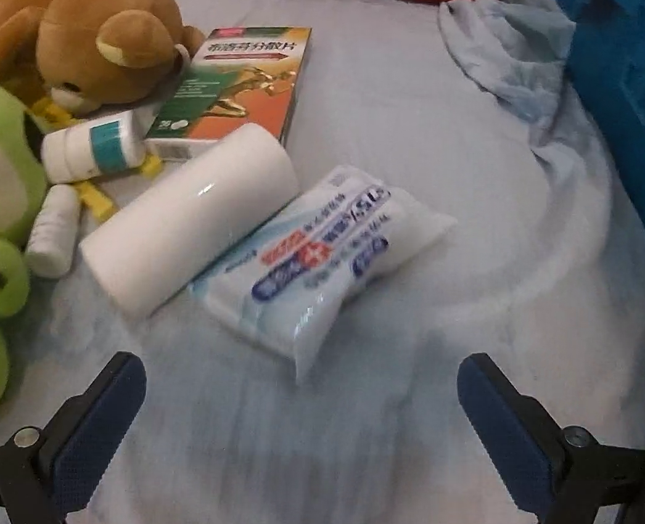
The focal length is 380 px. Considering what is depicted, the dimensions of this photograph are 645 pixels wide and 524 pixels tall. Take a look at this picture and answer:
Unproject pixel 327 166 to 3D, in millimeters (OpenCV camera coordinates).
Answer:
(3, -53, 207)

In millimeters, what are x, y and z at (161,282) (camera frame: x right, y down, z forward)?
(-72, 10, 158)

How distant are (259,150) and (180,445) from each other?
13.5cm

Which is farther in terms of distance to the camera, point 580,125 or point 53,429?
point 580,125

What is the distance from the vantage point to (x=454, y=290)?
17.1 cm

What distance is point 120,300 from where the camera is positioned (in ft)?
0.480

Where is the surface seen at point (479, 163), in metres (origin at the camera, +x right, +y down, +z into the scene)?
(0.095, -0.058, 0.209)

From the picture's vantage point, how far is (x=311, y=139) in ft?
0.715

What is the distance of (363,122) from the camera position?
0.738 ft

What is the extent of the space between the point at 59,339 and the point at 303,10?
34.0 centimetres

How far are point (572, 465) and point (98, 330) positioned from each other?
7.55 inches

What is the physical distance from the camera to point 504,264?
176 mm

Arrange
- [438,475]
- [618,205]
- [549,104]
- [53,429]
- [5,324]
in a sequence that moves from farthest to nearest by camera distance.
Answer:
[549,104], [618,205], [5,324], [438,475], [53,429]

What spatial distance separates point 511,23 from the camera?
260 mm

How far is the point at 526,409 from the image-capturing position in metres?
0.077

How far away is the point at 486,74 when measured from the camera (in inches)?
9.53

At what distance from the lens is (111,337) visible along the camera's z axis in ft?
0.523

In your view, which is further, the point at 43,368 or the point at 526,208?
the point at 526,208

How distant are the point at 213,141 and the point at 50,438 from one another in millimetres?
173

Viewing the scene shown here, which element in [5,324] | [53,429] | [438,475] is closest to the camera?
[53,429]

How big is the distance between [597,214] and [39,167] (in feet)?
1.045

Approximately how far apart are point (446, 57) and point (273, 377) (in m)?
0.270
